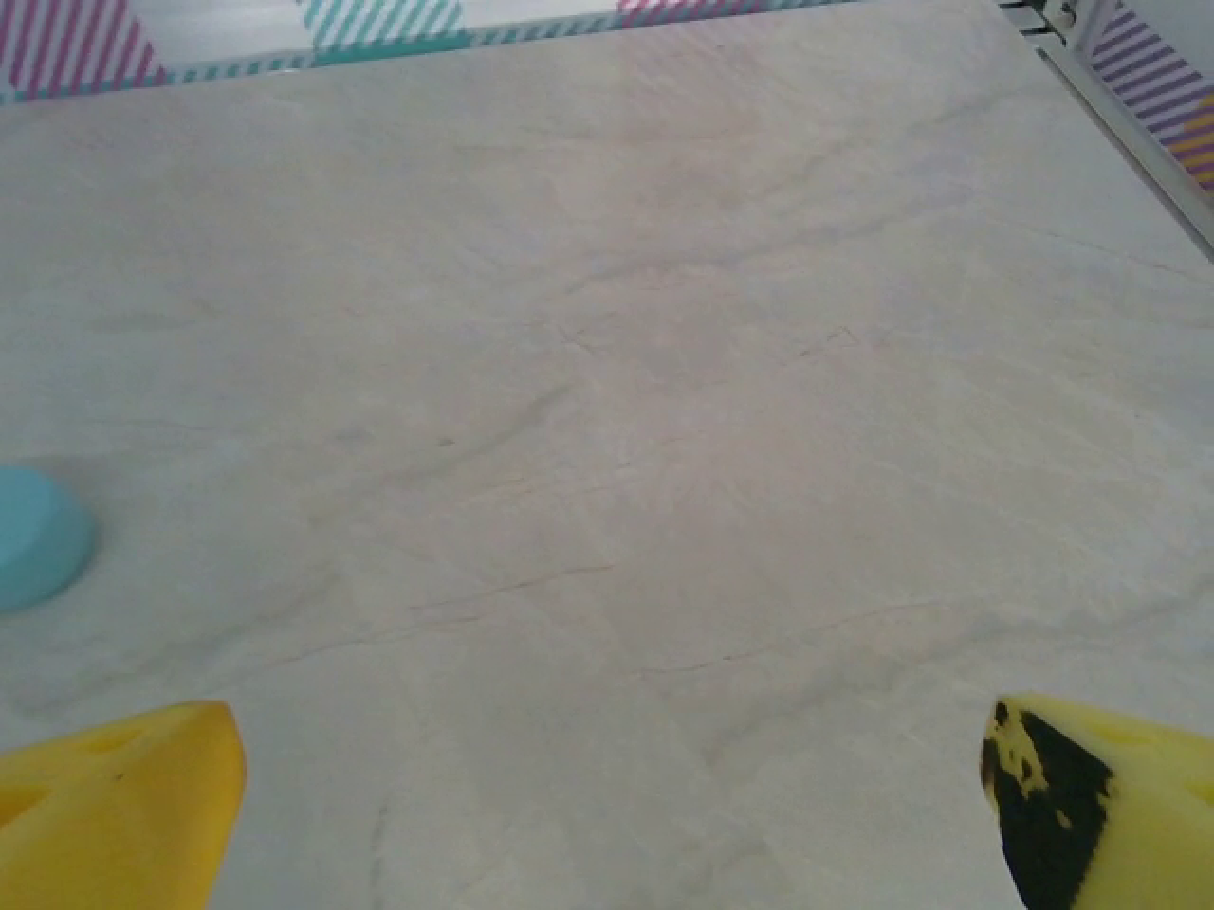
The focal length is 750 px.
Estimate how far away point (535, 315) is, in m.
0.278
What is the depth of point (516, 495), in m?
0.234
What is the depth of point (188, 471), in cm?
24.9
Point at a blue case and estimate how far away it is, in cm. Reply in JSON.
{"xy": [38, 535], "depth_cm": 21.2}
